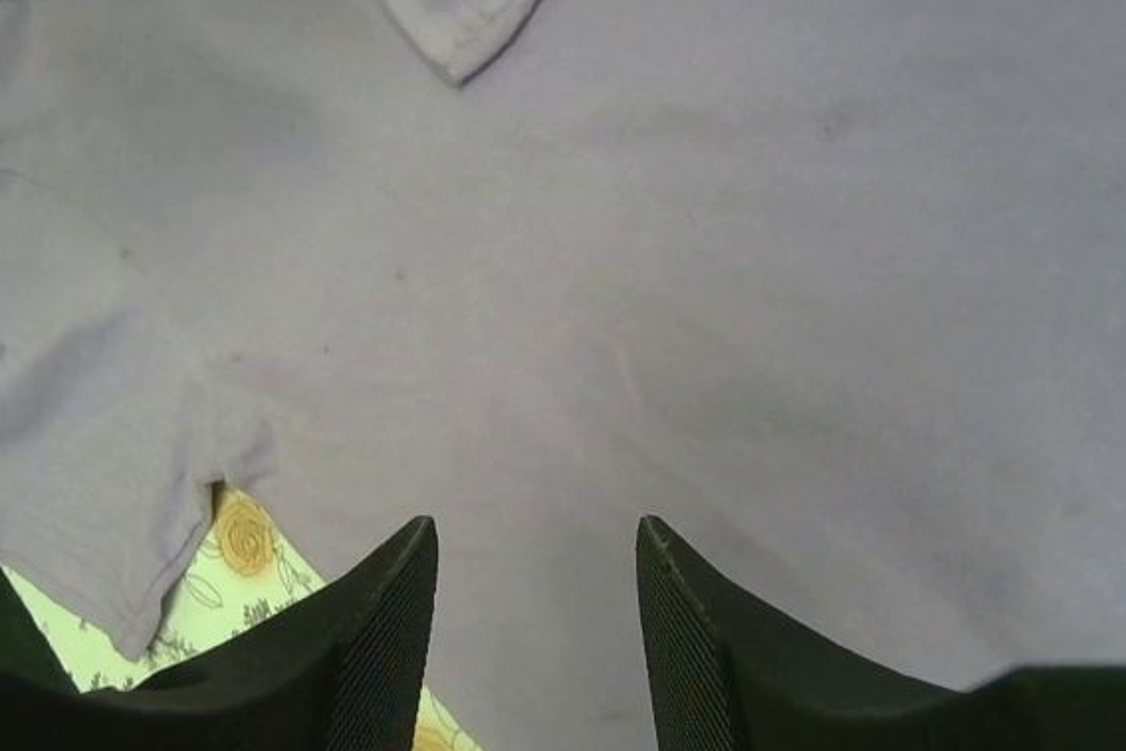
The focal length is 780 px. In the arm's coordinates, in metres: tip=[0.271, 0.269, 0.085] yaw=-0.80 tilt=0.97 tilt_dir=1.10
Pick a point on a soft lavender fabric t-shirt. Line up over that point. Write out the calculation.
Soft lavender fabric t-shirt: pixel (782, 256)
Spot straight below the gripper: (648, 510)
Gap right in the image: about 0.037 m
Gap up in the image: about 0.065 m
Image right, in the arm's axes = (cos(yaw), sin(yaw)) = (cos(-0.80), sin(-0.80)) = (0.697, -0.717)
Image up, in the arm's axes = (-sin(yaw), cos(yaw)) = (0.717, 0.697)
Move = gap right * image right + gap up * image up = 0.037 * (0.697, -0.717) + 0.065 * (0.717, 0.697) = (0.072, 0.019) m
Goal = tip + move = (0.271, 0.269) + (0.072, 0.019) = (0.343, 0.288) m
Distance to move = sqrt(0.072^2 + 0.019^2) = 0.074 m
Lined up to begin with (within 0.02 m)? 0.074 >= 0.02, so no
